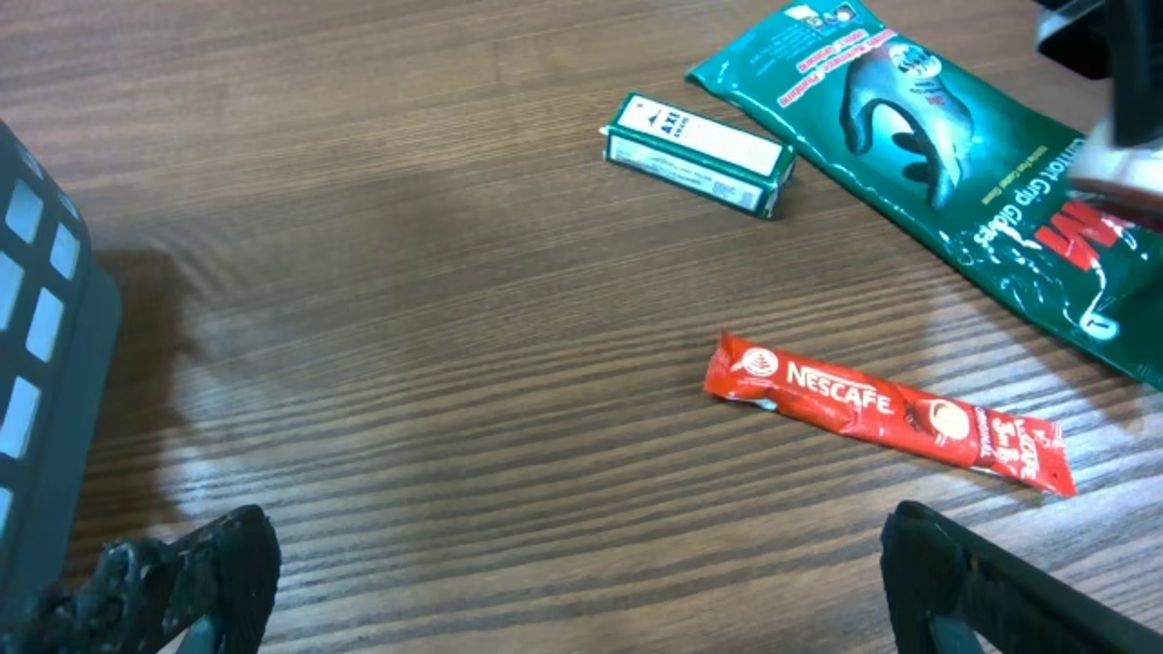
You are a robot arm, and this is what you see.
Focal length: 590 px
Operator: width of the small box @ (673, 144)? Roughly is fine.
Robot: 37 millimetres
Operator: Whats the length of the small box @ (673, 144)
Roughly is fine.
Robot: 93 millimetres
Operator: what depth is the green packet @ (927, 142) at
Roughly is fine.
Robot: 322 millimetres
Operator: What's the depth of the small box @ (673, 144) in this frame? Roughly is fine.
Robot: 301 millimetres
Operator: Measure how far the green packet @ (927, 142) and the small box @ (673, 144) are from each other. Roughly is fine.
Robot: 145 millimetres
